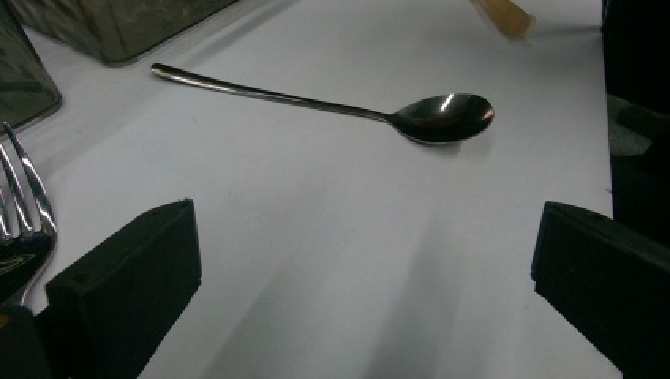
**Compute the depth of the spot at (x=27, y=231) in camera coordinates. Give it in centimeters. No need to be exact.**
12 cm

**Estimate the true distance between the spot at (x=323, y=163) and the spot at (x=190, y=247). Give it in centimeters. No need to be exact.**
10 cm

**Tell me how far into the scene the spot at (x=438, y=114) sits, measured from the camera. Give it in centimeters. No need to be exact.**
18 cm

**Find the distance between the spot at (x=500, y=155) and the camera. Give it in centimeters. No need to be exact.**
19 cm

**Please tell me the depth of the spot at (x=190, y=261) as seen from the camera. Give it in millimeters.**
79 mm

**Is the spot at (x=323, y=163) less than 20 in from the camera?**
yes

